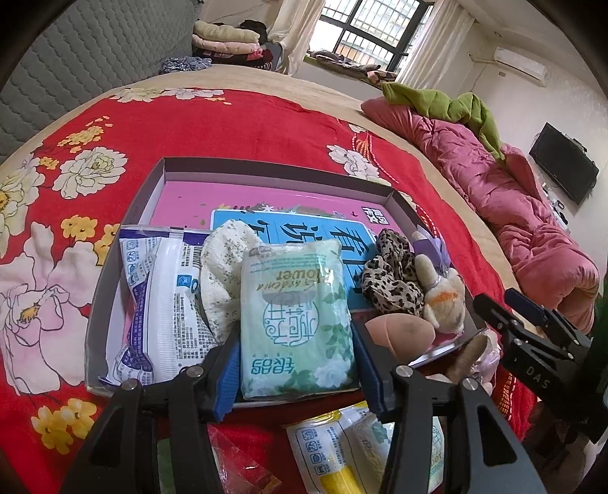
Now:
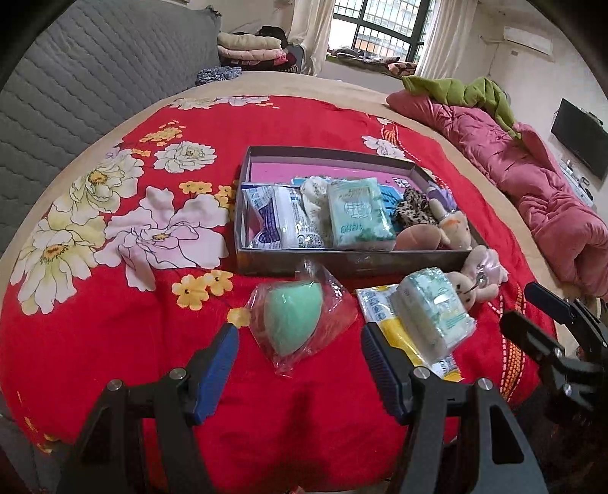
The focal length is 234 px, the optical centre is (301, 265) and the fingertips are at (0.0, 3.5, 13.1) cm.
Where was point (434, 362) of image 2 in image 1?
out of view
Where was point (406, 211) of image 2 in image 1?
[382, 280]
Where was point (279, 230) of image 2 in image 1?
[147, 352]
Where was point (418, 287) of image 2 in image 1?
[387, 445]
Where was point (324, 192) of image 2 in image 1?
[241, 261]
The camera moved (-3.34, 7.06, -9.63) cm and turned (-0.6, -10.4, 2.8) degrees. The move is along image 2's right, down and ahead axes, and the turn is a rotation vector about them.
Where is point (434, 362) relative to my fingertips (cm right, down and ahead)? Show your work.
Same point in image 1: out of view, so can't triangulate
Depth ≈ 15.6 cm
Right of the camera ≈ 10.8 cm
Down from the camera ≈ 7.9 cm
Offset = (right, down, depth) - fingertips = (10.8, 7.9, 15.6) - (0.0, 3.5, 13.1) = (10.8, 4.4, 2.5) cm
Between the fingers? no
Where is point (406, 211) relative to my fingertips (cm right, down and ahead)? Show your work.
Same point in image 1: (382, 280)
Lens distortion: too large to triangulate
Depth ≈ 25.4 cm
Right of the camera ≈ 12.6 cm
Down from the camera ≈ -6.5 cm
Offset = (right, down, depth) - fingertips = (12.6, -6.5, 25.4) - (0.0, 3.5, 13.1) = (12.6, -10.0, 12.3) cm
Between the fingers? no
